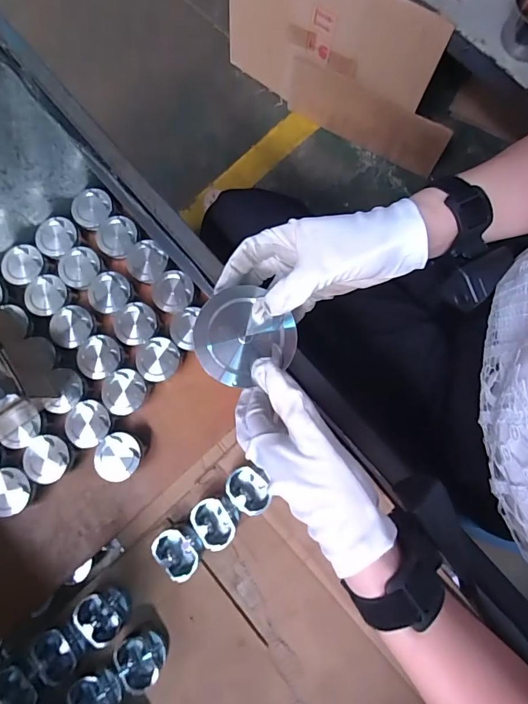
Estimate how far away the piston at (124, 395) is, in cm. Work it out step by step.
Edges: (123, 368), (123, 416)
Physical size ~ 8.5 cm
Size in pixels = 416 - 368 = 48 px
Focal length ~ 420 px
Distance = focal length * physical size / size in pixels = 420 * 8.5 / 48 = 74.4 cm
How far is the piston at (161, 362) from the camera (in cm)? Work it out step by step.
Edges: (134, 358), (181, 358)
Physical size ~ 8.3 cm
Size in pixels = 181 - 134 = 47 px
Distance = focal length * physical size / size in pixels = 420 * 8.3 / 47 = 74.2 cm
